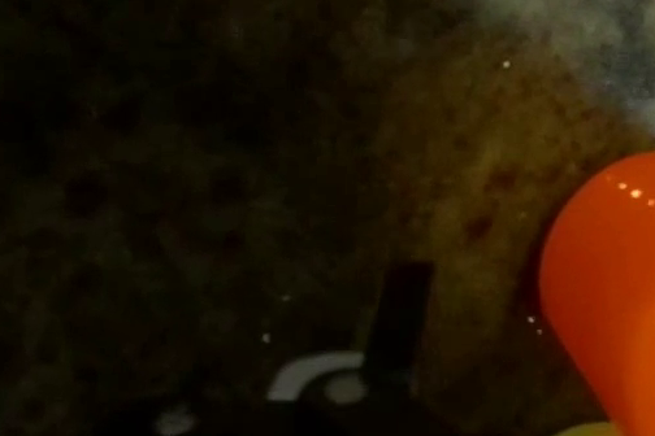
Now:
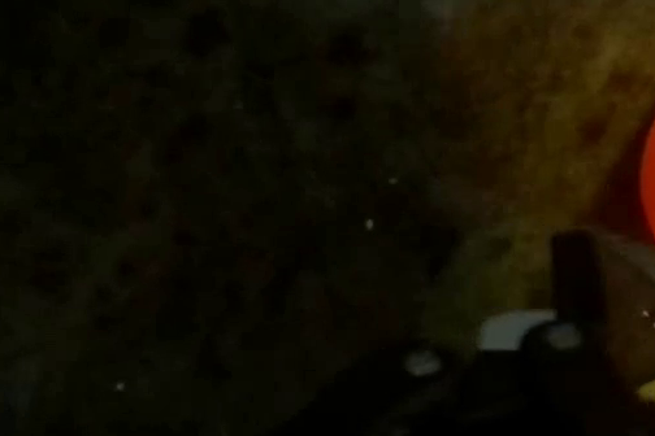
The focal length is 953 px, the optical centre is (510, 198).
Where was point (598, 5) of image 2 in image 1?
[474, 117]
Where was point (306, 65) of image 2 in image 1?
[189, 209]
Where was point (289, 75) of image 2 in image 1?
[173, 220]
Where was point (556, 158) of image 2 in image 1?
[445, 256]
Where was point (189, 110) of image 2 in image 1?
[78, 264]
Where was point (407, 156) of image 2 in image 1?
[297, 274]
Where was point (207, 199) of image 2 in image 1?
[105, 337]
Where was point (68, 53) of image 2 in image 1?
out of view
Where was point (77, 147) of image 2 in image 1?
out of view
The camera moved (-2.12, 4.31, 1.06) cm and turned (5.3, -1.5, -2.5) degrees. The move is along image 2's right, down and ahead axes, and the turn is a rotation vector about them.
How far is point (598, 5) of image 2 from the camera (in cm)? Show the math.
In image 1: (474, 117)
Lens distortion: small
Without the rotation = (474, 117) rotated by (-5.3, 1.5, 2.5) degrees = (501, 204)
Shift in y = 204 − 5 = 199 px
Pixels from centre = 204 − 198 = 6 px
Depth = (focal length × move down − pixels from centre × move ahead) / shift = (953 × 4.31 − 6 × 1.06) / 199 = (4107.43 − 6.36) / 199 = 4101.07 / 199 = 20.6 cm
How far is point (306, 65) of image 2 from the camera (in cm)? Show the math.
In image 1: (189, 209)
Lens distortion: small
Without the rotation = (189, 209) rotated by (-5.3, 1.5, 2.5) degrees = (213, 284)
Shift in y = 284 − 65 = 219 px
Pixels from centre = 284 − 198 = 86 px
Depth = (focal length × move down − pixels from centre × move ahead) / shift = (953 × 4.31 − 86 × 1.06) / 219 = (4107.43 − 91.16) / 219 = 4016.27 / 219 = 18.3 cm
